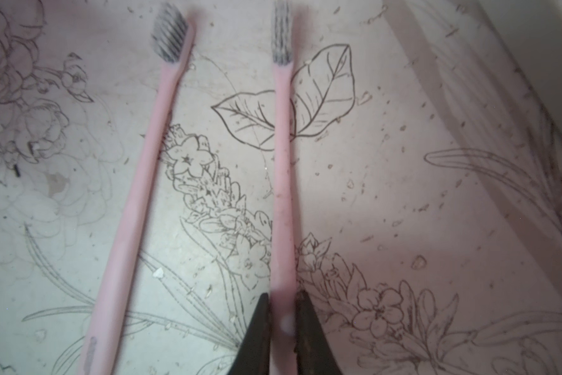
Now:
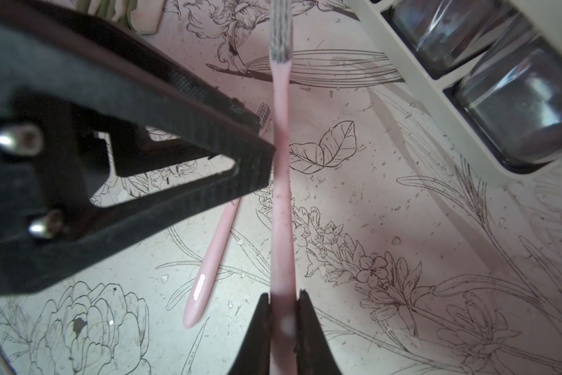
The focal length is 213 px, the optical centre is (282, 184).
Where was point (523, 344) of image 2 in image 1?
out of view
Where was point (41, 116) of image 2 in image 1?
moved
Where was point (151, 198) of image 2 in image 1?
moved
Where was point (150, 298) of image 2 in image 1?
[22, 366]
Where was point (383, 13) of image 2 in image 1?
out of view
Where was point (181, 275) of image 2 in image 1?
[66, 329]
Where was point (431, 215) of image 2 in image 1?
[479, 217]
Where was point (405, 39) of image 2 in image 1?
out of view
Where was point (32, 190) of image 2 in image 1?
moved
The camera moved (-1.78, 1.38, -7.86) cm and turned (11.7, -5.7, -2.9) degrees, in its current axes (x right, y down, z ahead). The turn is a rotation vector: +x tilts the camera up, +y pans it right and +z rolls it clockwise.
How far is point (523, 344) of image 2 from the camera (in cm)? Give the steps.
In image 1: out of view, so can't triangulate
Depth ≈ 13.3 cm
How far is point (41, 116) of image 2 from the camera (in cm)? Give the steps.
In image 1: it moved, so can't triangulate
Depth ≈ 5.2 cm
